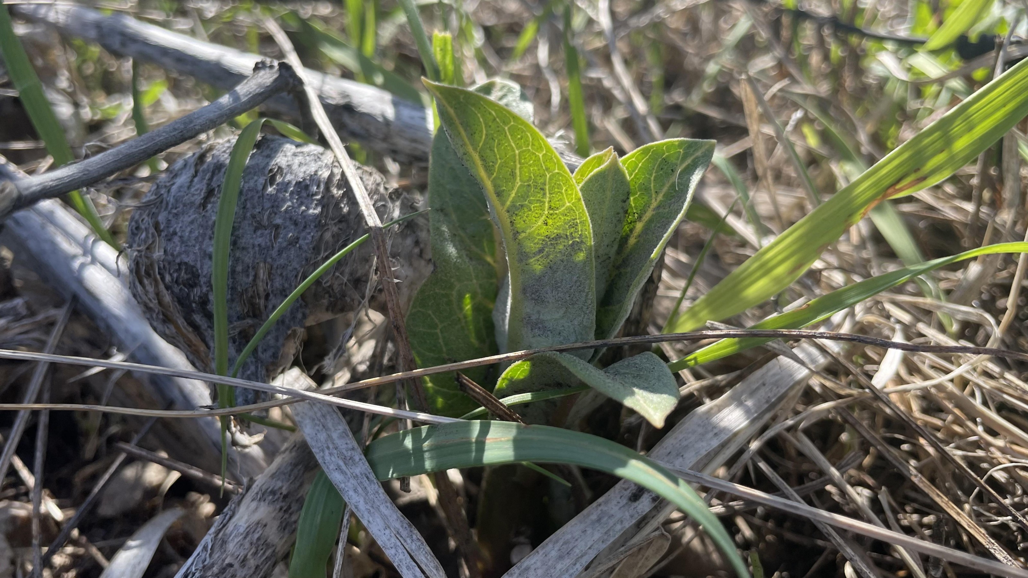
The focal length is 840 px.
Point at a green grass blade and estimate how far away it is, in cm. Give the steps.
Pixel: (223, 267)
Endpoints: (223, 488), (248, 125)
Size in pixels = sqrt((248 - 223)^2 + (488 - 125)^2) = 364 px
True size ≈ 8.1 cm
Depth = focal length * true size / size in pixels = 840 * 8.1 / 364 = 18.7 cm
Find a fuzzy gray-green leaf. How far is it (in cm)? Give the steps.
Pixel: (460, 268)
Endpoints: (441, 414), (478, 86)
Size in pixels = sqrt((478 - 441)^2 + (414 - 86)^2) = 330 px
True size ≈ 8.1 cm
Depth = focal length * true size / size in pixels = 840 * 8.1 / 330 = 20.6 cm
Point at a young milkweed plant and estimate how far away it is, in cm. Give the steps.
Pixel: (543, 250)
Endpoints: (515, 86), (549, 416)
Size in pixels = sqrt((549 - 515)^2 + (416 - 86)^2) = 332 px
True size ≈ 7.5 cm
Depth = focal length * true size / size in pixels = 840 * 7.5 / 332 = 19.0 cm
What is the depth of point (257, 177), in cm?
19.9
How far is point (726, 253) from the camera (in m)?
0.299
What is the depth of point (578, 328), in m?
0.191
